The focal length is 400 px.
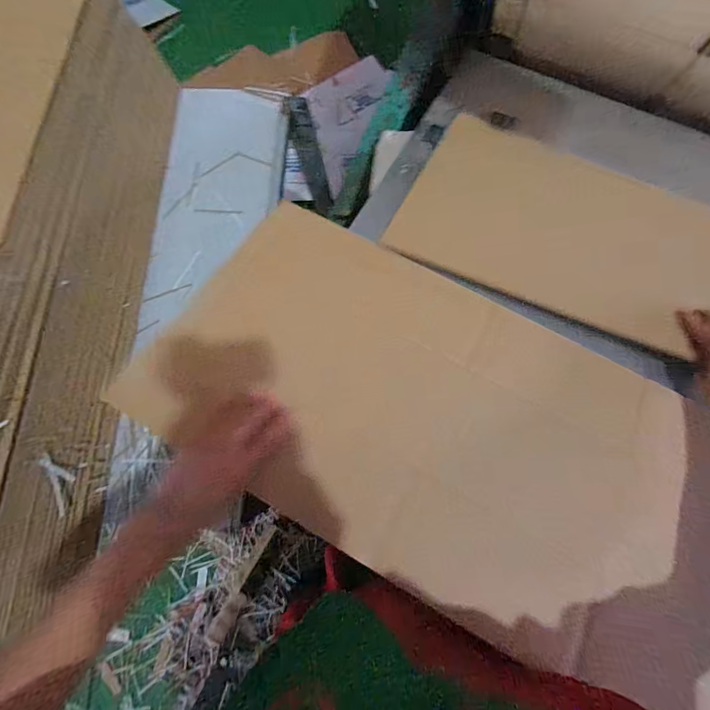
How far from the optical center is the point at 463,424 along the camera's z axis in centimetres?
54.5

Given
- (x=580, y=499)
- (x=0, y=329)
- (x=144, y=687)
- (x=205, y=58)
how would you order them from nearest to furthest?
(x=144, y=687), (x=580, y=499), (x=0, y=329), (x=205, y=58)

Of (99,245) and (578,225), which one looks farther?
(99,245)

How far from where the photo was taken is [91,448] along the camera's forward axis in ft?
2.751

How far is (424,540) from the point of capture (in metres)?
0.495

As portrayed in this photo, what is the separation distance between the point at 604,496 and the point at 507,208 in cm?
45.9

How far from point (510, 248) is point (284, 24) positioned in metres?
2.205

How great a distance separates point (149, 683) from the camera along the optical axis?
0.334m

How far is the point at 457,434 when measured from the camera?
54.4 cm

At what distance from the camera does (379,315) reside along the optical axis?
1.840 feet

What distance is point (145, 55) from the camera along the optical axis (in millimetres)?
853

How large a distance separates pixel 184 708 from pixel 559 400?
0.492 meters

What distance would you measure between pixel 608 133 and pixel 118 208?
112.6cm

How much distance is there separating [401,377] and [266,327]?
0.193 meters

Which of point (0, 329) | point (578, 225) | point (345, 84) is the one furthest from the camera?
point (345, 84)

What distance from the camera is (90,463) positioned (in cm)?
83.7

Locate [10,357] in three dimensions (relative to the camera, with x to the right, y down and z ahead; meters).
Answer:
(-0.532, 0.000, 0.674)

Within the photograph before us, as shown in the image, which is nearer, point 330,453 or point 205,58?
point 330,453

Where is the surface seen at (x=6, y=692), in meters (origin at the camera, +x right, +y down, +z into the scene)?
(-0.230, 0.223, 0.306)

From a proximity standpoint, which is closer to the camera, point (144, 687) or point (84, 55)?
point (144, 687)

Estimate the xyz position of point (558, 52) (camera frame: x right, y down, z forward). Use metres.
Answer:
(0.466, -0.689, 0.833)

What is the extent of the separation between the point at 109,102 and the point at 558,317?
0.911m

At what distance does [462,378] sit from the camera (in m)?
0.557
